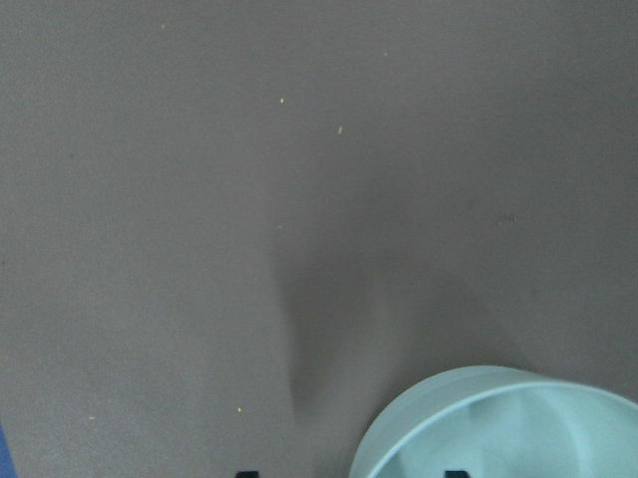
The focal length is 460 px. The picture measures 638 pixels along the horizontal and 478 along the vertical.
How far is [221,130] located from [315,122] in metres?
0.034

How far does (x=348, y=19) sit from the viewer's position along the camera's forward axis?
16.6cm

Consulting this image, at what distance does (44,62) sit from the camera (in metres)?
0.162

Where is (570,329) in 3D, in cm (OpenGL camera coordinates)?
(10.0, -3.5, -18.3)

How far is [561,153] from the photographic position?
176 millimetres

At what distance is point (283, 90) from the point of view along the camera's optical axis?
16.8 centimetres

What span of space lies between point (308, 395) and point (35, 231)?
0.118 meters

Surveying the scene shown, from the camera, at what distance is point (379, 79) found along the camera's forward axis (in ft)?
0.555

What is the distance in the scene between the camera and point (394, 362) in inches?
7.11

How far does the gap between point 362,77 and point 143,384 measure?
0.142m

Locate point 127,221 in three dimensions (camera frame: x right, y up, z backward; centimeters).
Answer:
(-7.0, 0.7, -16.9)

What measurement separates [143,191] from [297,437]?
0.365ft

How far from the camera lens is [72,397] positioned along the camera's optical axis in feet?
0.574

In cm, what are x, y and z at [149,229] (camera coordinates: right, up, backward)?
(-6.2, 0.4, -17.0)

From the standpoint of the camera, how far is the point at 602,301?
0.599ft

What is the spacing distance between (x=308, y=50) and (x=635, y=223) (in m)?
0.142

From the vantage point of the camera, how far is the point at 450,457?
174mm

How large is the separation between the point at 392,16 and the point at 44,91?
127 millimetres
